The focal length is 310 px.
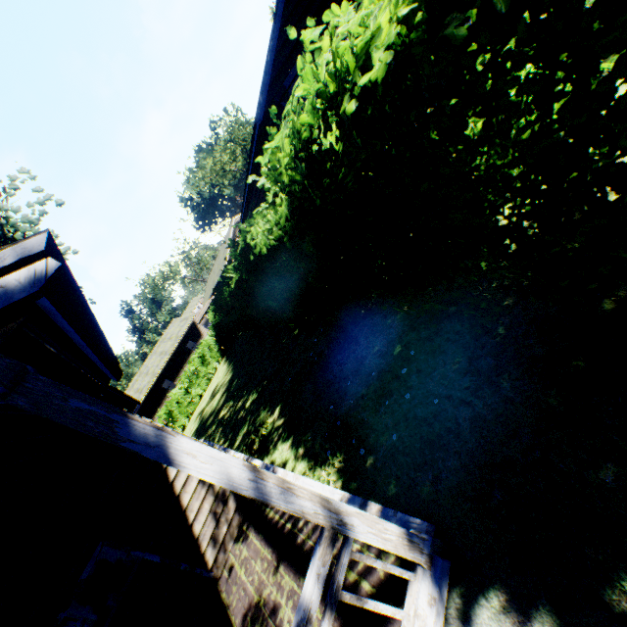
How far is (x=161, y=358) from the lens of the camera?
116 ft

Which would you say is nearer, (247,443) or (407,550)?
(407,550)

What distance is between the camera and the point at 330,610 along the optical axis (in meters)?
2.22

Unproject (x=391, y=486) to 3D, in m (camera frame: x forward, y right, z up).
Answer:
(3.65, 0.91, -2.01)

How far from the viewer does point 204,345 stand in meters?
27.2

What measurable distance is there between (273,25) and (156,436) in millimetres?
11533

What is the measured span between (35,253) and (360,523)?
8.96 feet

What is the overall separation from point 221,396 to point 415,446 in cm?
1588

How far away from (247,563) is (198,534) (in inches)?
51.6

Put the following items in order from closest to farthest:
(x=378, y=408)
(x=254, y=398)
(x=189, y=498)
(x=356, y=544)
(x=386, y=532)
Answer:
(x=386, y=532)
(x=356, y=544)
(x=378, y=408)
(x=189, y=498)
(x=254, y=398)

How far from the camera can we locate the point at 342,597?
2299 millimetres

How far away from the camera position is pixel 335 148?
3.00 m

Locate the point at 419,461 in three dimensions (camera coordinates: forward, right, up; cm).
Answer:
(348, 118, -165)

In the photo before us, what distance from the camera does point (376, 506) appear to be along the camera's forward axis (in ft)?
11.2

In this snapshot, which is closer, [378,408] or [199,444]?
[199,444]

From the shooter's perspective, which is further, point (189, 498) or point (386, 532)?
point (189, 498)

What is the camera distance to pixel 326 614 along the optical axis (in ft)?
7.30

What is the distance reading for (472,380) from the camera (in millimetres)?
3428

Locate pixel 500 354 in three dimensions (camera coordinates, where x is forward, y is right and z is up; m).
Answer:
(3.29, 1.96, -0.43)

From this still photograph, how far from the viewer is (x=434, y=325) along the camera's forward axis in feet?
13.9

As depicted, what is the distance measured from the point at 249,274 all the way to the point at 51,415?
500cm

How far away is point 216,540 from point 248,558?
111 centimetres

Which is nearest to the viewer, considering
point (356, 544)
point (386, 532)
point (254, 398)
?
point (386, 532)
